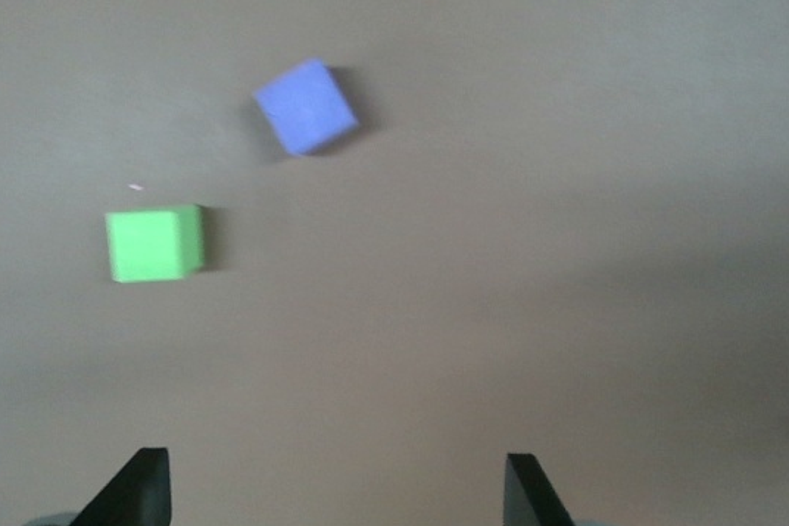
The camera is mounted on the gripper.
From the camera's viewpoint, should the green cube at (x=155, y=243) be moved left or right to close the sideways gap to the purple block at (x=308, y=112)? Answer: Right
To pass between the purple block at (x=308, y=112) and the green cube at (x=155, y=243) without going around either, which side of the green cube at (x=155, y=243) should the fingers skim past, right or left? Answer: Right
